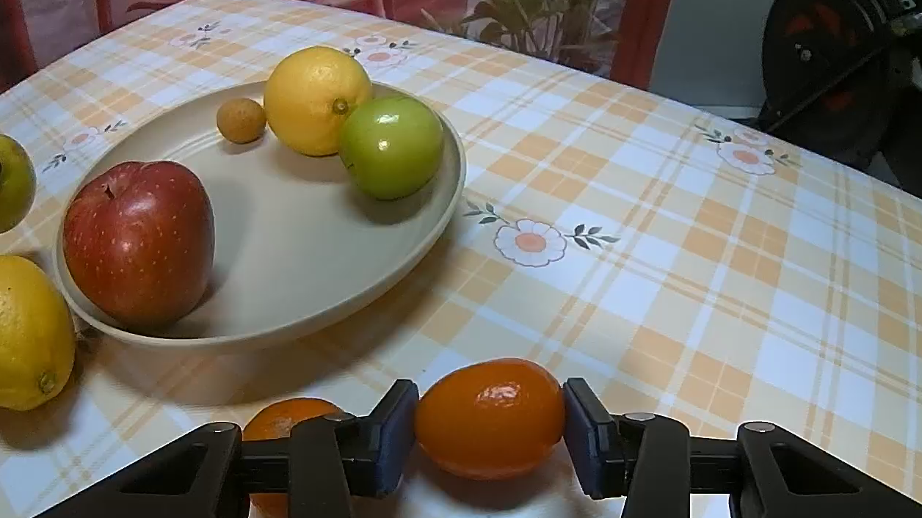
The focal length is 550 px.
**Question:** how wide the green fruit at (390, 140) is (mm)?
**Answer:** 45 mm

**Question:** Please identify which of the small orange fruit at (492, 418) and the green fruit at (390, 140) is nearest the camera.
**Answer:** the small orange fruit

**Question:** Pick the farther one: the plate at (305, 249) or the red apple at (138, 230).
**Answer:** the plate

